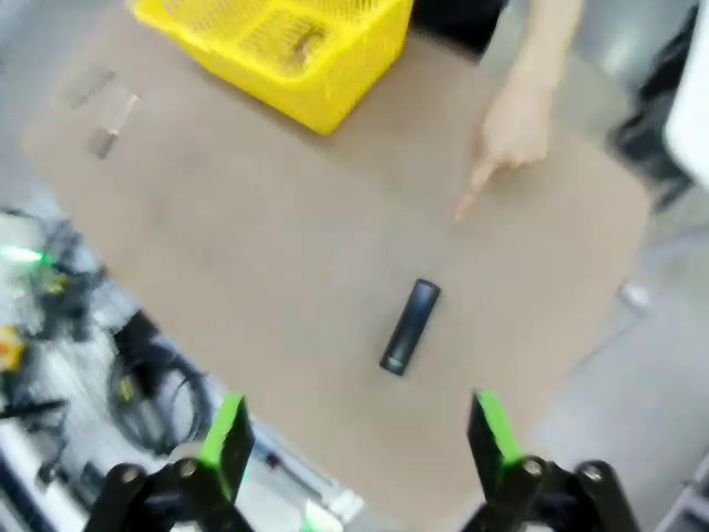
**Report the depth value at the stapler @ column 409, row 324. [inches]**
17.5in from the camera.

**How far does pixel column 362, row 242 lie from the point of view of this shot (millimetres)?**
It's about 517mm away.

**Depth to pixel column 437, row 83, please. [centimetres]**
The depth is 54.3cm.

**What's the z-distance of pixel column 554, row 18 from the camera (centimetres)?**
That's 34.6cm.

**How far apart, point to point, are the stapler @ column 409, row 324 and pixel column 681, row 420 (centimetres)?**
approx 157.8cm

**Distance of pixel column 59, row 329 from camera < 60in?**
yes

